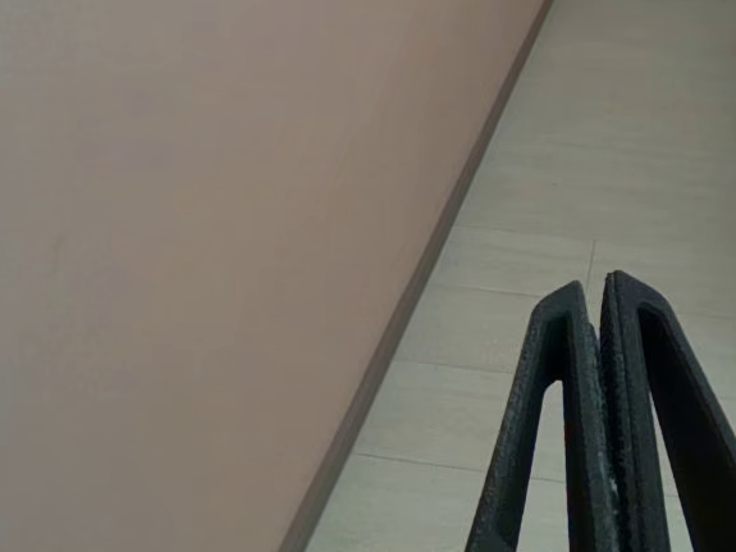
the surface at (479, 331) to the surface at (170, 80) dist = 76.0 centimetres
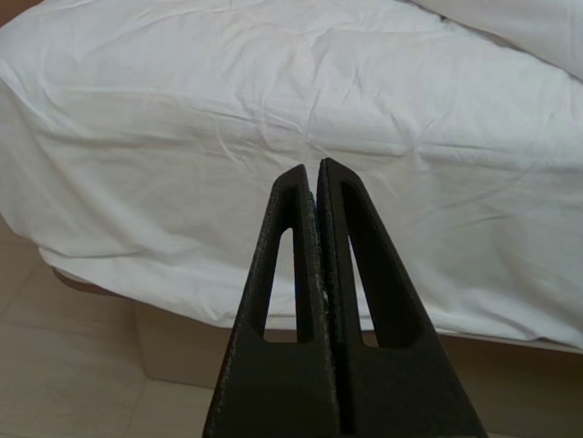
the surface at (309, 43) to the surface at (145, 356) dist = 54.3 centimetres
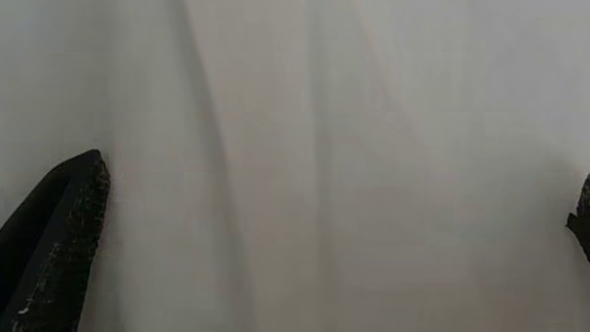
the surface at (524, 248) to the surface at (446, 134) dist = 3.3 centimetres
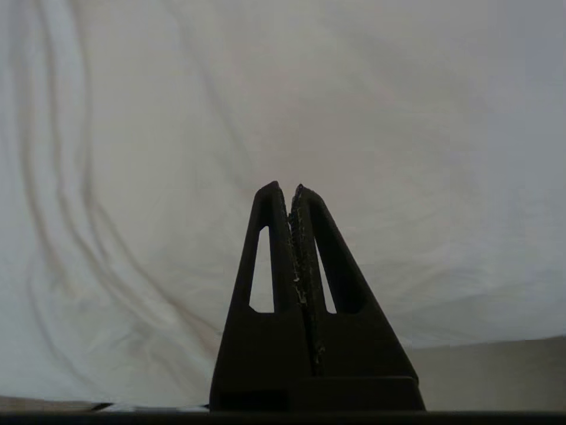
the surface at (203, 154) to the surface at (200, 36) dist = 7.4 centimetres
